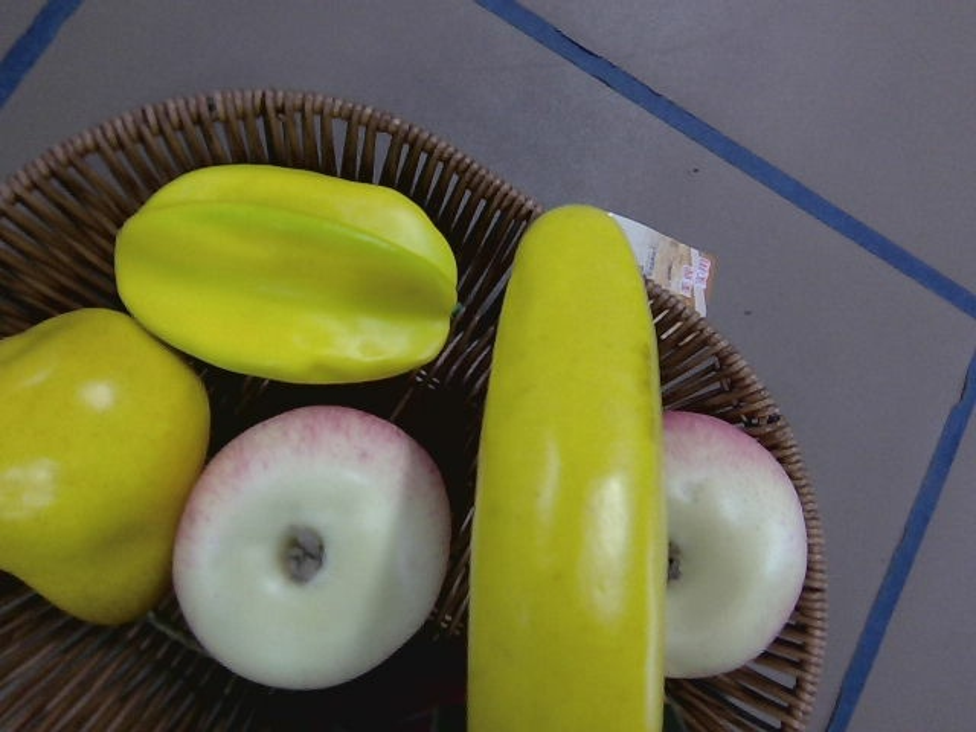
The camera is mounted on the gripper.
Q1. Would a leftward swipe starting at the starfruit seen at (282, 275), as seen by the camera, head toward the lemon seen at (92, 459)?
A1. Yes

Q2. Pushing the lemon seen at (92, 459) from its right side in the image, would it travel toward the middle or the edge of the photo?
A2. The edge

